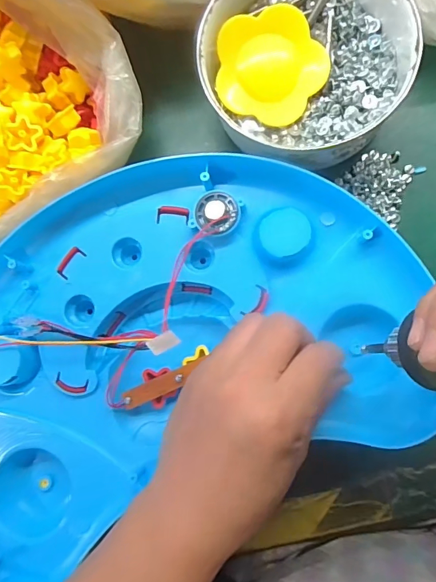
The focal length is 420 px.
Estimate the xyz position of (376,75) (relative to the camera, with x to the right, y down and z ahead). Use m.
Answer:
(0.114, -0.155, 0.289)

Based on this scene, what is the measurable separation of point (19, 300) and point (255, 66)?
23.6cm

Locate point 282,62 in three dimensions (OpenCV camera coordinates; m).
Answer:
(0.047, -0.165, 0.292)

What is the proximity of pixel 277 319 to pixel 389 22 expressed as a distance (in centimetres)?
23.5

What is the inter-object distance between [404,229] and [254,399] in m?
0.186

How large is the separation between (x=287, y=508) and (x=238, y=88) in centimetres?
29.8

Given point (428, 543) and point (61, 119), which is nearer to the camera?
point (428, 543)

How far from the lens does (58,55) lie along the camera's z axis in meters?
0.299

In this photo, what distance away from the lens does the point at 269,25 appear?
0.285 meters

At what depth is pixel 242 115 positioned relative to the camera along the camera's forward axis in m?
0.301

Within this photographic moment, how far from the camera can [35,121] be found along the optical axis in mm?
301

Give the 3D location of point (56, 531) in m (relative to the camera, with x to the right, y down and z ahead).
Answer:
(-0.105, 0.156, 0.282)

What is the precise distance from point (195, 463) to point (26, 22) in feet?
1.000

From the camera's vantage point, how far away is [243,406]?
19.2cm

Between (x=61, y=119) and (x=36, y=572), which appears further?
(x=61, y=119)

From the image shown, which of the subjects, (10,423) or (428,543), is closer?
(428,543)

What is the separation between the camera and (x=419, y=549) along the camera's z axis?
0.251 metres

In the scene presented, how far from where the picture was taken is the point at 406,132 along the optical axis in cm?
30.4

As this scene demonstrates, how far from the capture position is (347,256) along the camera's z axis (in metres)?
0.273

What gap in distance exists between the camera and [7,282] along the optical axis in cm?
28.8

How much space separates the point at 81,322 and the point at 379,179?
0.237m
